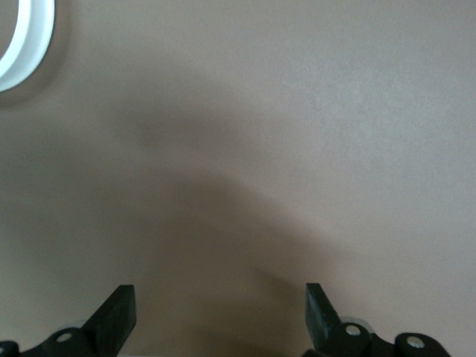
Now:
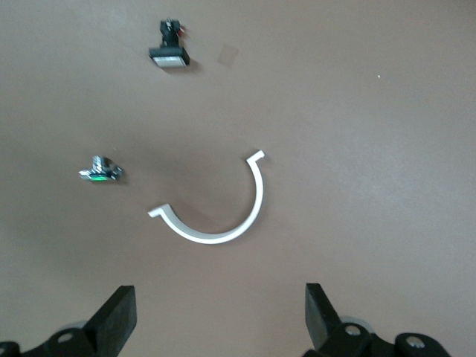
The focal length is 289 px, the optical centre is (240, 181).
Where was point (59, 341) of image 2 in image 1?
on the gripper
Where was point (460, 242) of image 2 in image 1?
[448, 59]
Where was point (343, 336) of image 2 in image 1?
on the gripper
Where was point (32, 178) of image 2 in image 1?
out of view
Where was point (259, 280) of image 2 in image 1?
[86, 166]
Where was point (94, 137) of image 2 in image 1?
out of view
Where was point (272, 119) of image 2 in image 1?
out of view
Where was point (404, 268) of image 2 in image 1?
[339, 124]
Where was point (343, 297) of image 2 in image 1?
[234, 186]
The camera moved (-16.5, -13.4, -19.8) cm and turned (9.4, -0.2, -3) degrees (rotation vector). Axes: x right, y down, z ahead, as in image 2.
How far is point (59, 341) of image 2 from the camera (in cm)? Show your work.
Match in image 1: it moves with the camera, so can't triangulate
Estimated depth ≈ 10.1 cm
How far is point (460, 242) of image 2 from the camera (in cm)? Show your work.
Match in image 1: (448, 59)
Lens distortion: small
Without the rotation = (448, 59) rotated by (-9.4, 0.2, 3) degrees = (444, 122)
Disparity in y = 122 - 242 = -120 px
Pixels from centre = 122 - 181 = -59 px
Depth = (focal length · move down - pixels from centre · move ahead) / disparity = (289 · (-13.4) - (-59) · (-19.8)) / (-120) = (-3872.6 - 1168.2) / (-120) = -5040.8 / (-120) = 42.0 cm
